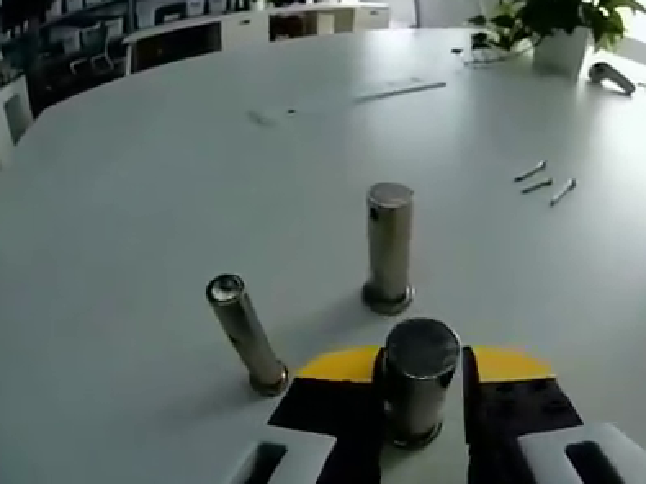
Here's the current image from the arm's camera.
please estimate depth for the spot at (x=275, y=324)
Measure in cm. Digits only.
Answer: 17.4
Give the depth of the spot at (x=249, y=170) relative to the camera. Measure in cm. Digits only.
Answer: 29.3
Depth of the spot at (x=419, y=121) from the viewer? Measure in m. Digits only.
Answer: 0.355
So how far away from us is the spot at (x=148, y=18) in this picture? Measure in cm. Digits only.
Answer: 367.6
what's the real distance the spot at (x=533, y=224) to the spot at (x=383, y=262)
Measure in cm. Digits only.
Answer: 13.4
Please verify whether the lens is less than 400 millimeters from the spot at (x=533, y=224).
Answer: Yes
